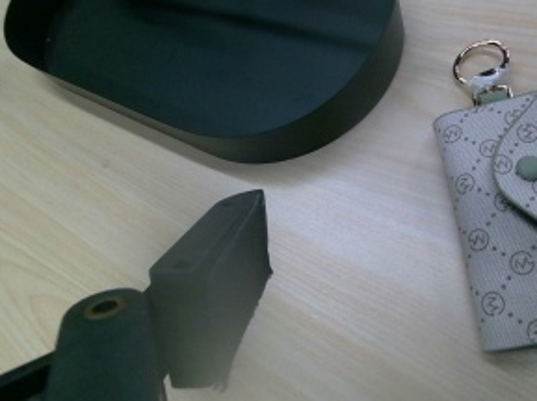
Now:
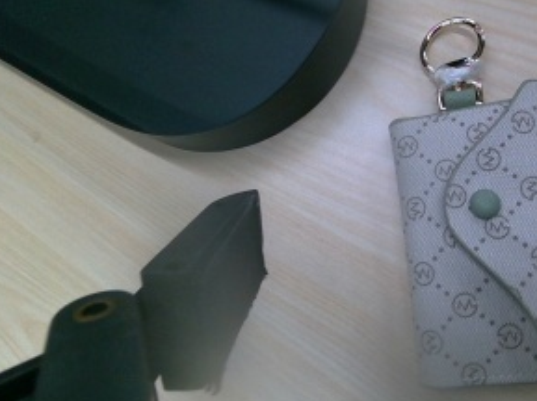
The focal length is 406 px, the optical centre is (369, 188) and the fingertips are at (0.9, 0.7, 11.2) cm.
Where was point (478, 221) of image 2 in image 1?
[526, 183]
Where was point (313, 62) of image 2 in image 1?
[358, 80]
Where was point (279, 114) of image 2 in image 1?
[329, 124]
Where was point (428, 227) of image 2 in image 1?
[478, 197]
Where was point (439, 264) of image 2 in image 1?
[493, 228]
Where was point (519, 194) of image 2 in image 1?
out of view
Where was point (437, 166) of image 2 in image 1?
[481, 145]
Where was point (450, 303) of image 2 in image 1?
[508, 262]
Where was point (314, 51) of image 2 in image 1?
[359, 71]
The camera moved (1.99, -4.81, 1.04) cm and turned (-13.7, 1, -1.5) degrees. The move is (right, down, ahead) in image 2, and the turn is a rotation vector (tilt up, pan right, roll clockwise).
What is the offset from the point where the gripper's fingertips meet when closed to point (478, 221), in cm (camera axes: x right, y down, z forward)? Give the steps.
Match in image 1: (526, 183)
Lens distortion: small
Without the rotation = (526, 183) rotated by (13.7, -1, 1.5) degrees = (524, 88)
Parallax in y = 88 − 221 = -133 px
Pixels from centre = 88 − 188 = -100 px
Depth = (focal length × move down − pixels from centre × move ahead) ÷ parallax = (406 × (-4.81) − (-100) × 1.04) ÷ (-133) = (-1952.86 − (-104)) ÷ (-133) = -1848.86 ÷ (-133) = 13.9 cm
Right of the camera = (x − centre x) × depth ÷ focal length = (478 − 369) × 13.9 ÷ 406 = 3.7 cm
Down from the camera = (y − centre y) × depth ÷ focal length = (221 − 188) × 13.9 ÷ 406 = 1.1 cm
From the fingertips = (right, down, depth) − fingertips = (3.7, 1.1, 13.9) − (0.9, 0.7, 11.2) = (2.8, 0.4, 2.7) cm
Would the fingertips close on that exact spot? no
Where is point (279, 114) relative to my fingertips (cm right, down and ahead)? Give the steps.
Match in image 1: (329, 124)
Lens distortion: small
Without the rotation = (329, 124) rotated by (13.7, -1, 1.5) degrees = (322, 17)
Parallax in y = 17 − 114 = -97 px
Pixels from centre = 17 − 188 = -171 px
Depth = (focal length × move down − pixels from centre × move ahead) ÷ parallax = (406 × (-4.81) − (-171) × 1.04) ÷ (-97) = (-1952.86 − (-177.84)) ÷ (-97) = -1775.02 ÷ (-97) = 18.3 cm
Right of the camera = (x − centre x) × depth ÷ focal length = (279 − 369) × 18.3 ÷ 406 = -4.1 cm
Down from the camera = (y − centre y) × depth ÷ focal length = (114 − 188) × 18.3 ÷ 406 = -3.3 cm
From the fingertips = (right, down, depth) − fingertips = (-4.1, -3.3, 18.3) − (0.9, 0.7, 11.2) = (-5.0, -4.0, 7.1) cm
Would the fingertips close on that exact spot? no
